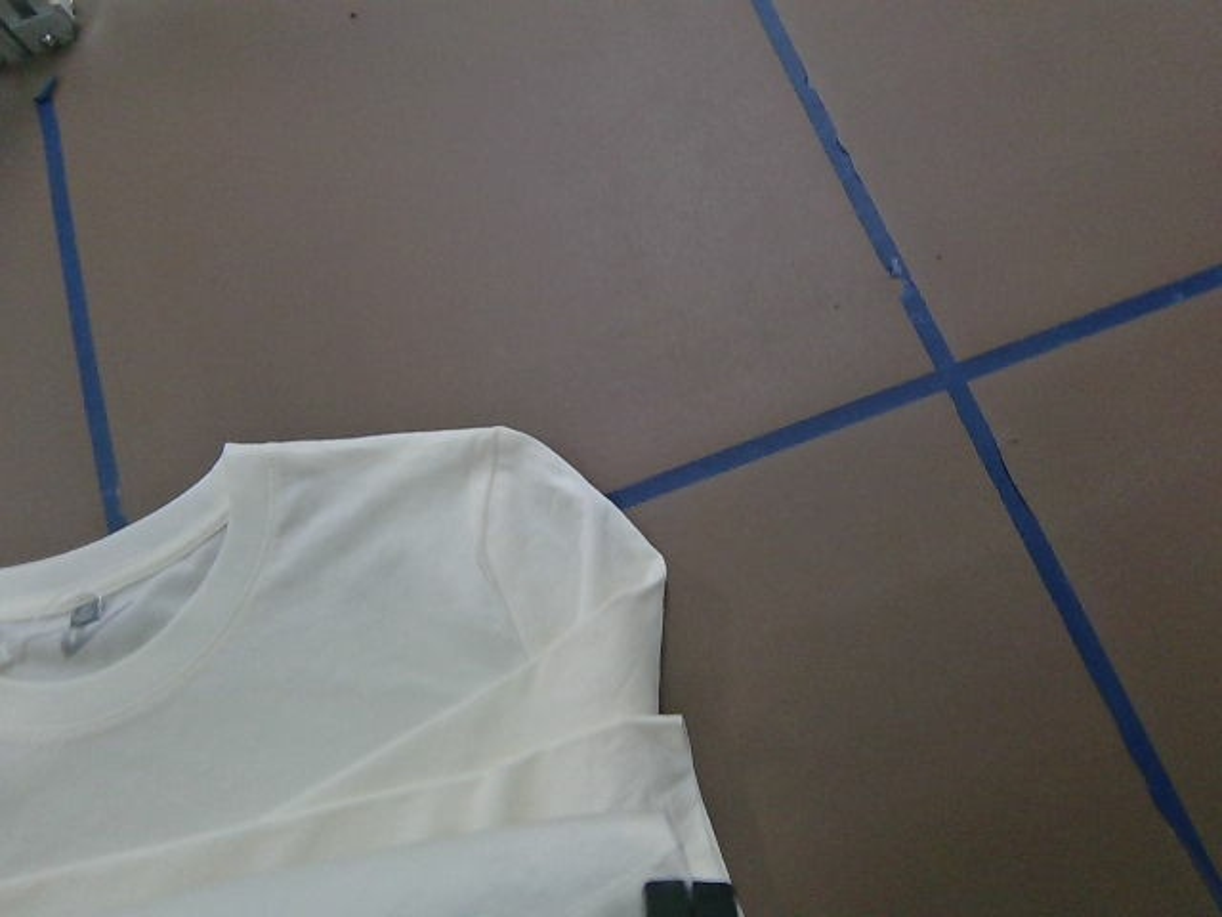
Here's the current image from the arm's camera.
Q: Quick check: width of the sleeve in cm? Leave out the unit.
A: 6.5
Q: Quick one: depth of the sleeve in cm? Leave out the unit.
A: 39.4
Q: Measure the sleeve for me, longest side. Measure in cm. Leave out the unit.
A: 10.0
